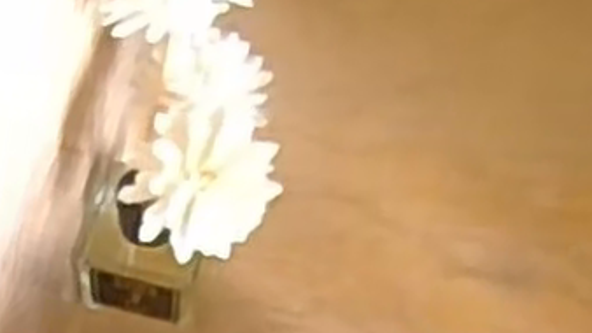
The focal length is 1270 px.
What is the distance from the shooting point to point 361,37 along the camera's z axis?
1.685ft

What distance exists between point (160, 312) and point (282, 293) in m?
0.052

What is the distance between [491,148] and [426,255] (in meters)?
0.053

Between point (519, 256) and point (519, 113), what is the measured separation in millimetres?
62

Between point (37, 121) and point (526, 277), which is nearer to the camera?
point (37, 121)

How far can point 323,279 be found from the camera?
46.8 centimetres

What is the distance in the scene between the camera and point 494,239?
47.9 cm

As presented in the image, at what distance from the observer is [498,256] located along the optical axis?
476 mm

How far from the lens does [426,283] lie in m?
0.470

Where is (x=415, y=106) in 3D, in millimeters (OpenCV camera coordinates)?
(47, -24, 503)

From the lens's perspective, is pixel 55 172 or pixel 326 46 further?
pixel 326 46

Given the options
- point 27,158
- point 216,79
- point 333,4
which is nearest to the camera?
point 27,158

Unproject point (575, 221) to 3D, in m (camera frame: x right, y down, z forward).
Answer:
(0.104, 0.020, 0.484)

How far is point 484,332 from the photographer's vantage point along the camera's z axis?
0.462 metres

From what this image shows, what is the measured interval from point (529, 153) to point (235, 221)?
176 millimetres

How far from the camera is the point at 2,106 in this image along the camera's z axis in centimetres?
30.4

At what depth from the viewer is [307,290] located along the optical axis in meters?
0.463

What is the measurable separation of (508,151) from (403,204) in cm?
4.9

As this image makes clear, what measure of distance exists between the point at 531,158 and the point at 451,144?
31mm

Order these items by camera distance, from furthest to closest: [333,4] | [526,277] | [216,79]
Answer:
[333,4] > [526,277] > [216,79]

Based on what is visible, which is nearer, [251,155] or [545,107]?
[251,155]

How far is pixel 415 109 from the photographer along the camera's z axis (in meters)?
0.501

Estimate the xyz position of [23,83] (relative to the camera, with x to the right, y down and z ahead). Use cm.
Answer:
(-6.9, -2.1, 31.6)
